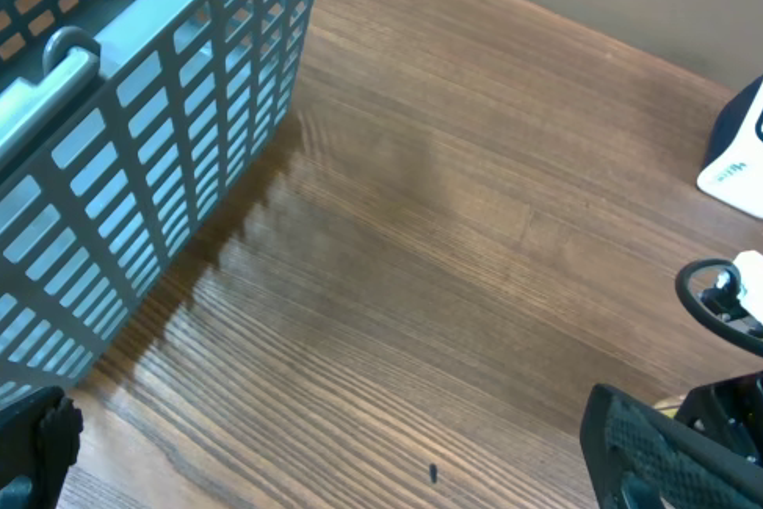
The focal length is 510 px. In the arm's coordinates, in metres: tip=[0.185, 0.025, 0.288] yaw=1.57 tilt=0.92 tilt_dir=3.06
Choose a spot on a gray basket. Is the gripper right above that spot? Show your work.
Gray basket: pixel (0, 265)
Going straight down, the gripper lands at: (281, 466)
Error right in the image ≈ -0.116 m
Error up in the image ≈ 0.063 m
Image right, in the arm's axes = (cos(yaw), sin(yaw)) = (cos(1.57), sin(1.57)) = (0.001, 1.000)
Image up, in the arm's axes = (-sin(yaw), cos(yaw)) = (-1.000, 0.001)
Move = error right * image right + error up * image up = -0.116 * (0.001, 1.000) + 0.063 * (-1.000, 0.001) = (-0.063, -0.116) m
Target = tip + move = (0.185, 0.025) + (-0.063, -0.116) = (0.122, -0.091) m
Distance to move = sqrt((-0.063)^2 + (-0.116)^2) = 0.132 m
Lined up (within 0.02 m)? 0.132 >= 0.02, so no
